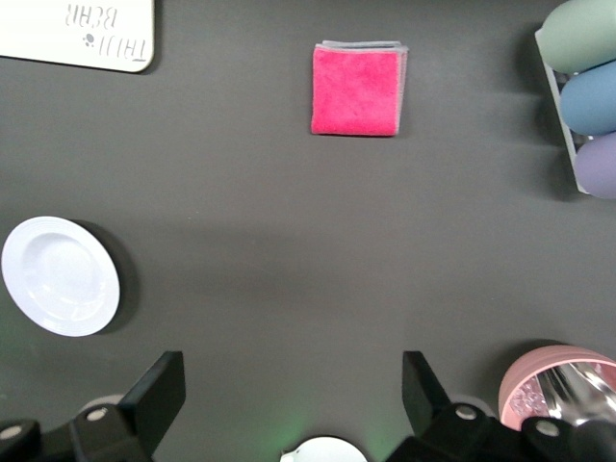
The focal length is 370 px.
### Compare the depth of the spot at pixel <291, 416> and the spot at pixel <294, 184>; which is closer to the camera?
the spot at pixel <294, 184>

### Report the point-to-point distance between the spot at pixel <559, 263> and the spot at pixel <2, 97>. (in m)
roughly 0.905 metres

### What depth would a depth sensor at the camera report for the spot at pixel <192, 136> (m)?
roughly 0.569 metres

### depth from camera for the spot at pixel <546, 49>
(in m)
roughly 0.421 metres

